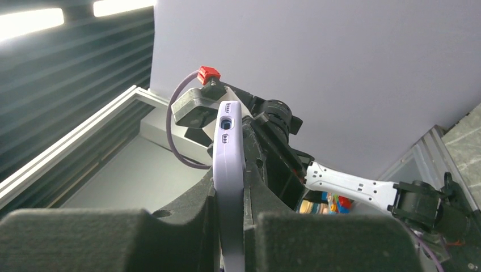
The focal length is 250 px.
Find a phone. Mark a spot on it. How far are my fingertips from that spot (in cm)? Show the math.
Where the fingertips would meet: pixel (235, 165), depth ≈ 14.9 cm
Phone: pixel (227, 152), depth ≈ 10.4 cm
Forward = object depth − fingertip depth = 10.4 − 14.9 = -4.5 cm
Right of the fingertips ≈ -0.1 cm
Down from the fingertips ≈ -1.1 cm
Straight-line distance = √(forward² + right² + down²) = √((-4.5)² + (-0.1)² + (-1.1)²) = 4.6 cm
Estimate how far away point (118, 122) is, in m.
3.108
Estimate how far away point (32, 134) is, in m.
2.006
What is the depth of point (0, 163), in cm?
186.8
